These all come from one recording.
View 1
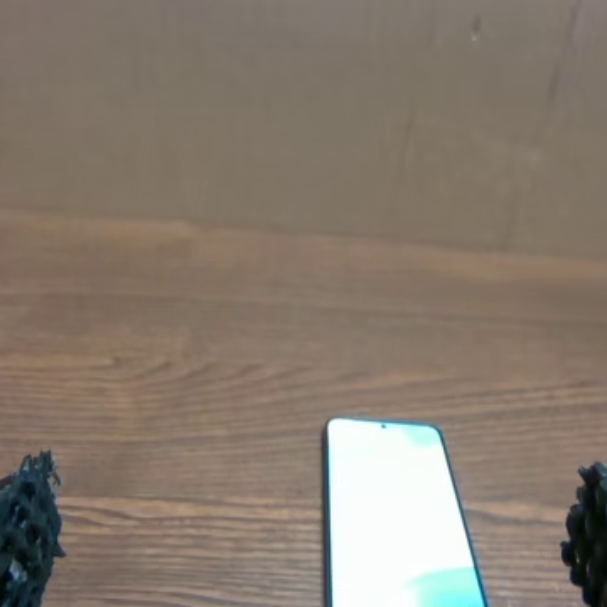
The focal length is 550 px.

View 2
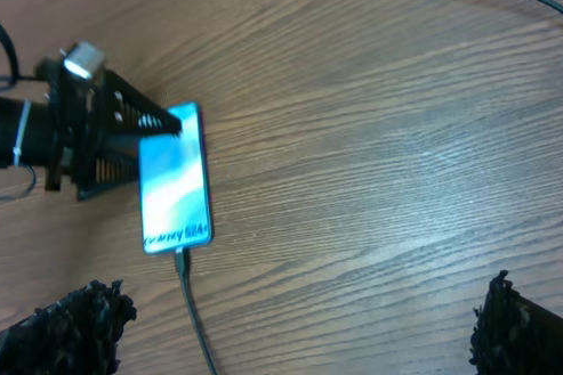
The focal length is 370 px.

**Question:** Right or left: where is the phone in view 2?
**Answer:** left

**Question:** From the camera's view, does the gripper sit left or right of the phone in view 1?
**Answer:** left

